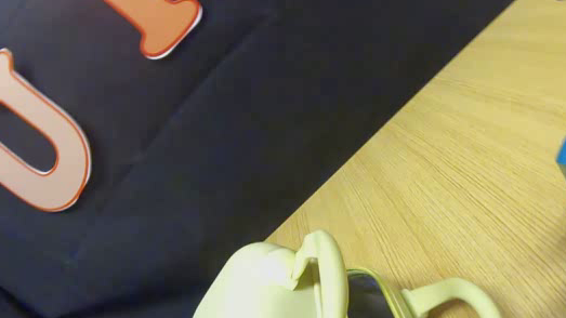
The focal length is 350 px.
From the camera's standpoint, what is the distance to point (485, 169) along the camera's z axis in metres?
0.386

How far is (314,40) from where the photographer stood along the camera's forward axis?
22.47 inches

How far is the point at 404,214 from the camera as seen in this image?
1.496ft

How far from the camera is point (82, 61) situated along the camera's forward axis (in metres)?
0.512

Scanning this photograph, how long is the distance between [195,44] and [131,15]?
0.428ft

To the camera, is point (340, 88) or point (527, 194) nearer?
point (527, 194)

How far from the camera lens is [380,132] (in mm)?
662

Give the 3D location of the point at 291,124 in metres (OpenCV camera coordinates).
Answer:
(0.015, -0.071, 0.628)

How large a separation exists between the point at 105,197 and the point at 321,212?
42.6cm

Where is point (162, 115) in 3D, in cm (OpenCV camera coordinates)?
(-21.1, -8.8, 57.9)

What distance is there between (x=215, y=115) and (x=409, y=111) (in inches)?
14.25

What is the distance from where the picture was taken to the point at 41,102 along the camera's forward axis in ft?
1.707

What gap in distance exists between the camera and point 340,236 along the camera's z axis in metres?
0.538

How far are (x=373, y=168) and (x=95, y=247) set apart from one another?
608mm

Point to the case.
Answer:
[246, 313]

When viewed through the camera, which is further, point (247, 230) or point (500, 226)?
point (247, 230)

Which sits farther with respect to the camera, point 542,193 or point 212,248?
point 212,248

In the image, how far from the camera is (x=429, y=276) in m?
0.344
